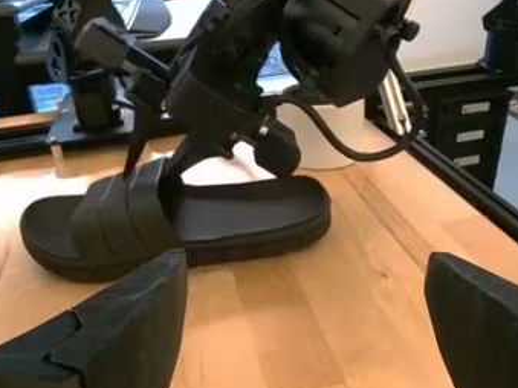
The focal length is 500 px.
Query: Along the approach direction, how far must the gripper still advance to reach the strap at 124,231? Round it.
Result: Approx. 25 cm.
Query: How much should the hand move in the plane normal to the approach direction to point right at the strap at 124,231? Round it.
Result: 12 cm to the left; 10 cm down.
